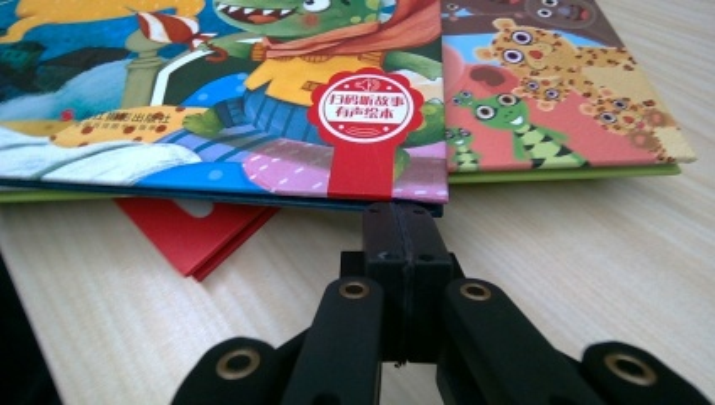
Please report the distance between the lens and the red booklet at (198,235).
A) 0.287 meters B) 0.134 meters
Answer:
B) 0.134 meters
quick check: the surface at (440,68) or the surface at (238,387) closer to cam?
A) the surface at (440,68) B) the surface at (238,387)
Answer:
B) the surface at (238,387)
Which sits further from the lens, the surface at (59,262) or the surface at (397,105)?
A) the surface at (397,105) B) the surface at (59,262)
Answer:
B) the surface at (59,262)
